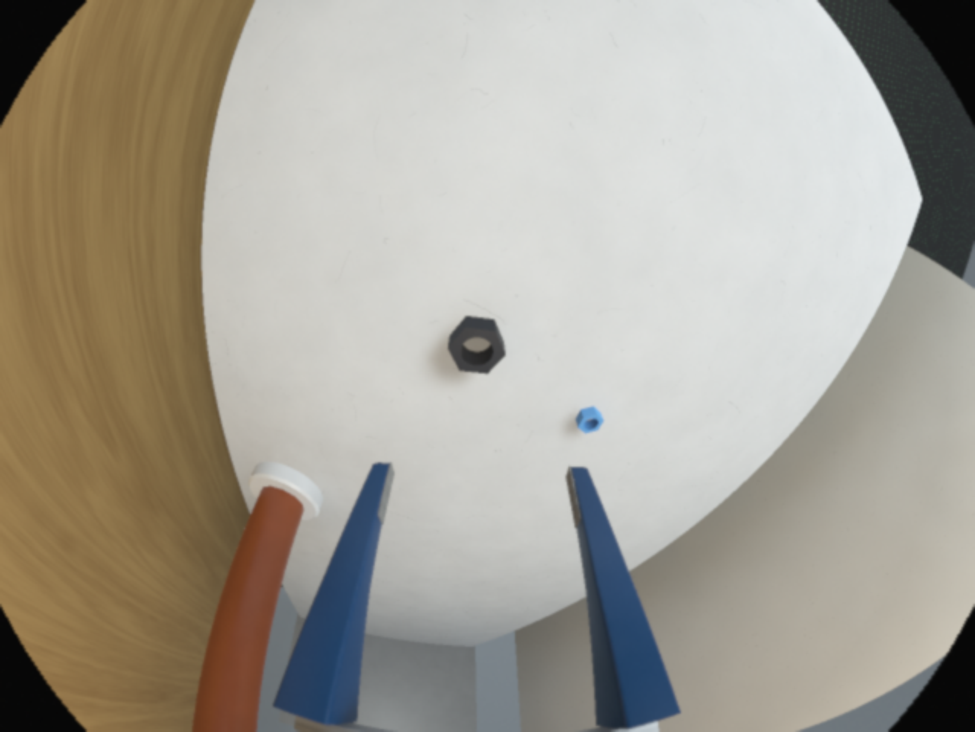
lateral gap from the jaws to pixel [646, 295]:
right 110 millimeters
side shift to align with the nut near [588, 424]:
right 87 millimeters
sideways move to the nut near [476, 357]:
left 5 millimeters
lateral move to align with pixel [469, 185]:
left 7 millimeters
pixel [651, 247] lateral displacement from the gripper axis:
right 107 millimeters
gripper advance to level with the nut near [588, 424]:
111 millimeters
